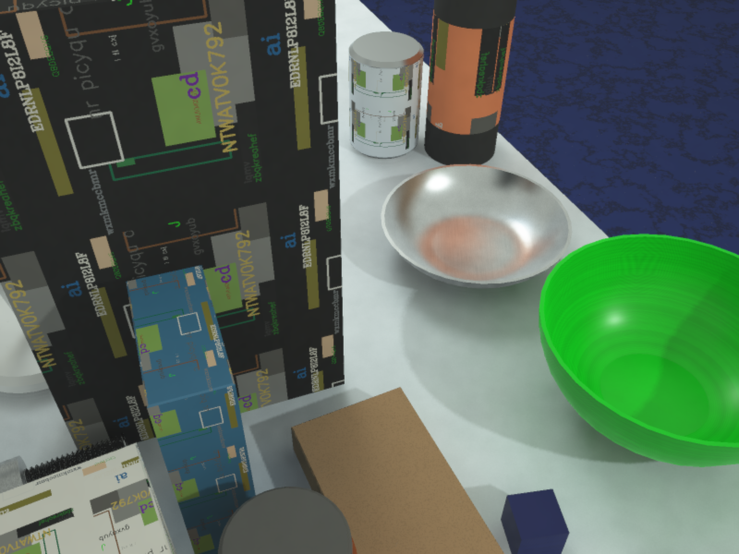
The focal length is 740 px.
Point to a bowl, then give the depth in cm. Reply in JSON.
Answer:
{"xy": [476, 225], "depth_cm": 69.1}

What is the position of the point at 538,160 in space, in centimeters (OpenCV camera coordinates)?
(52.3, -36.3, 229.0)

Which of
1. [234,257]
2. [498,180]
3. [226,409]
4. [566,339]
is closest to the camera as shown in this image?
[226,409]

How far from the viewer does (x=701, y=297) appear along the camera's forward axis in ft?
1.882

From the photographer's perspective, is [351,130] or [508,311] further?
[351,130]

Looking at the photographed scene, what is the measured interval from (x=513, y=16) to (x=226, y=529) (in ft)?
1.745

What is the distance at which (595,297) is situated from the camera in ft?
1.900

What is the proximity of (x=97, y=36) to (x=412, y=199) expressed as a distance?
39.9 centimetres

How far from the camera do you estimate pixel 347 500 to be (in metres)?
0.456

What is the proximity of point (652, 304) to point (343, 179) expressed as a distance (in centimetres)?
32.3

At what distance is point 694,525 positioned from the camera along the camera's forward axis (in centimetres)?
47.6

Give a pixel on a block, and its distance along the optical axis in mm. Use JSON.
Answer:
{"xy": [534, 523], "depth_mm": 444}

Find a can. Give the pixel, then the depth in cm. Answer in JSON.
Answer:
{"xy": [384, 93], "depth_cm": 72.0}

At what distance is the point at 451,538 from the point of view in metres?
0.439

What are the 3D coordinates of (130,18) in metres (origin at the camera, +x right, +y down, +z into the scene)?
(-0.106, -0.115, 0.328)

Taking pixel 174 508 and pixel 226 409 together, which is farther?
pixel 174 508

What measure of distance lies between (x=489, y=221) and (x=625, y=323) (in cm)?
16.9

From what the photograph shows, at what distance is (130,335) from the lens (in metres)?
0.450

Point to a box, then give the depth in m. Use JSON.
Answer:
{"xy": [191, 401], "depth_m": 0.323}

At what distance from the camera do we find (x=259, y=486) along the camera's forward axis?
0.494 metres

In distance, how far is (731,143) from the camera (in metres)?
2.367
